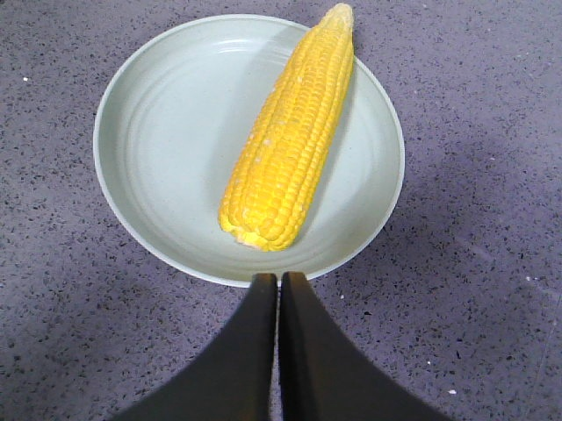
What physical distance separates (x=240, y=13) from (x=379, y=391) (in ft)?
1.082

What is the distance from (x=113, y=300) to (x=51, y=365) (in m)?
0.043

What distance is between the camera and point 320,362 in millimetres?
76

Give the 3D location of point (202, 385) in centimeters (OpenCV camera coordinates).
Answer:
(-1.3, 2.9, 6.7)

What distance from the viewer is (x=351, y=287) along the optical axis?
10.67 inches

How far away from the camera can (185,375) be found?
7.0 cm

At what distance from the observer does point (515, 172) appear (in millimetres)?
325

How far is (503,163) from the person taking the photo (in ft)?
1.072

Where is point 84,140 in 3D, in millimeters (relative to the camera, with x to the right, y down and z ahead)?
(-128, -37, 280)

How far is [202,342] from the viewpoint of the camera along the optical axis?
244mm

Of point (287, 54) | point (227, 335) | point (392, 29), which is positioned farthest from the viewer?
point (392, 29)

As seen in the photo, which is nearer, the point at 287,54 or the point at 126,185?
the point at 126,185

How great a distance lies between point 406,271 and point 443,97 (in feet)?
0.484

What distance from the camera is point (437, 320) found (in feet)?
0.890

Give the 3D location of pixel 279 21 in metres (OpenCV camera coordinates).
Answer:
(-0.004, -0.126, 0.312)

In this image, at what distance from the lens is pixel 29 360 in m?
0.228

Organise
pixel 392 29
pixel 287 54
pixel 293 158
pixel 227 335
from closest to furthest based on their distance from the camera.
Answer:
pixel 227 335
pixel 293 158
pixel 287 54
pixel 392 29

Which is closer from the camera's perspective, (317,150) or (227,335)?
(227,335)

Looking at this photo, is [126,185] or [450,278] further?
[450,278]

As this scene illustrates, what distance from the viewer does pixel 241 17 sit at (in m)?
0.307

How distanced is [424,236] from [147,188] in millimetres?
182

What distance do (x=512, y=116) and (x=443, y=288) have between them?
0.160 m

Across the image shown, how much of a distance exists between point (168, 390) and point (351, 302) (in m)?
0.213
